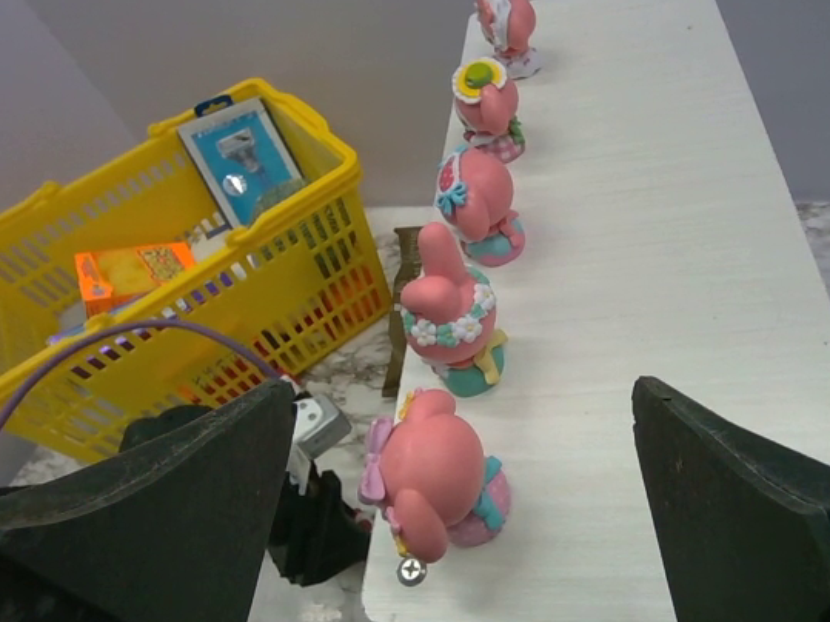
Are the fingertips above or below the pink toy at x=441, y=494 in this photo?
above
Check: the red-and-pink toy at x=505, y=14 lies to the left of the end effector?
no
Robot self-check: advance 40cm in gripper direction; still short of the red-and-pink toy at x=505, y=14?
no
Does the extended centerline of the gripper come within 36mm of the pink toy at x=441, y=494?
no
